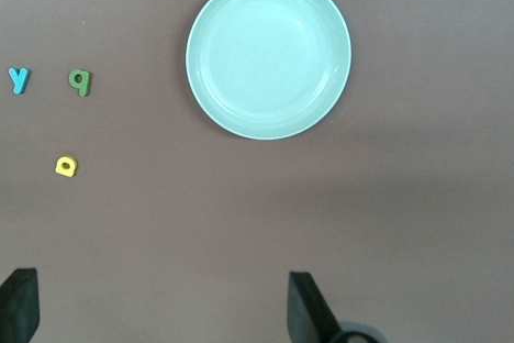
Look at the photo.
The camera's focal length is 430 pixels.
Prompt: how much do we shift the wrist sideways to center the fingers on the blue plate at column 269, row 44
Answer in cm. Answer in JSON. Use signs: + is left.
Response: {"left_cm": -10.7}

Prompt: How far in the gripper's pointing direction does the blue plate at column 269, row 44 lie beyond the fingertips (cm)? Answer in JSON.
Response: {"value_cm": 37.9}

